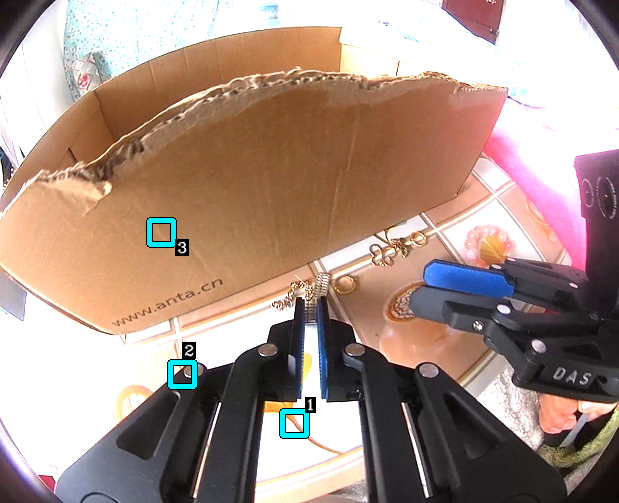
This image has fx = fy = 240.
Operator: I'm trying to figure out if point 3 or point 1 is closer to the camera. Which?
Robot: point 3
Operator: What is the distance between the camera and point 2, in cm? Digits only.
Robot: 6.2
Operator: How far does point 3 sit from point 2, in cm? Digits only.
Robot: 5.0
